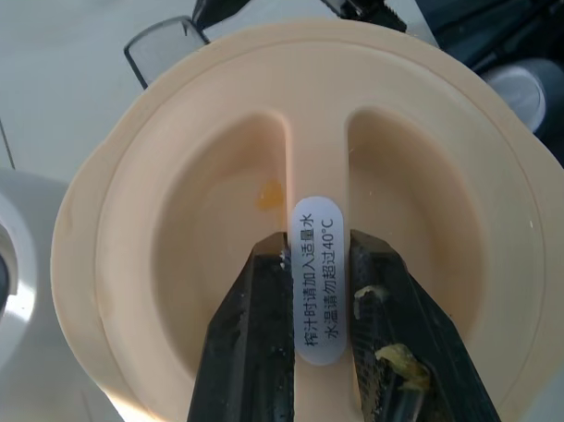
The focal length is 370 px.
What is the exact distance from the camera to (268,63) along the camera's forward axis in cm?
10.6

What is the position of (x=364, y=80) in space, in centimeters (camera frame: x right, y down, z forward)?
(2.4, -3.8, 10.5)

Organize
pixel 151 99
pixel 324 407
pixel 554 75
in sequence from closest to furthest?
1. pixel 324 407
2. pixel 151 99
3. pixel 554 75

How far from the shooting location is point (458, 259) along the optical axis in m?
0.10

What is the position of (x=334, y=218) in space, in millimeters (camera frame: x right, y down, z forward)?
(13, 2, 90)

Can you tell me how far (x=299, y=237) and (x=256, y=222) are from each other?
33 mm

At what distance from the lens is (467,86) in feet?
0.35

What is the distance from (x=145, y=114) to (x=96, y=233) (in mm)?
37

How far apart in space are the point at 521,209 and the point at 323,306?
0.06 metres

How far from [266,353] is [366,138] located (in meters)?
0.07

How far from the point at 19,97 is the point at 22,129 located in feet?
0.10

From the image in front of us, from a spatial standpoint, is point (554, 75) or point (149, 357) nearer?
point (149, 357)

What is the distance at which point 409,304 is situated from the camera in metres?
0.07

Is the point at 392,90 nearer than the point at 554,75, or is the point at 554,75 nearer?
the point at 392,90

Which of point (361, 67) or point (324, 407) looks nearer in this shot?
point (324, 407)

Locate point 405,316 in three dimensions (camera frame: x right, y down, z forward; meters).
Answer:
(0.022, 0.019, 0.065)

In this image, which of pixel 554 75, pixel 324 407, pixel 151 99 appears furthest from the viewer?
pixel 554 75

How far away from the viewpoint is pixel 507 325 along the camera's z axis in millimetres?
96

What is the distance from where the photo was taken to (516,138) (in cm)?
10.4

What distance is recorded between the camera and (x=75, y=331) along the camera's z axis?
0.10 meters

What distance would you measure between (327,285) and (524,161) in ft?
0.22

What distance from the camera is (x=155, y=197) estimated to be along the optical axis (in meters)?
0.10

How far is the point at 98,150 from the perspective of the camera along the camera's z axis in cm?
10.4
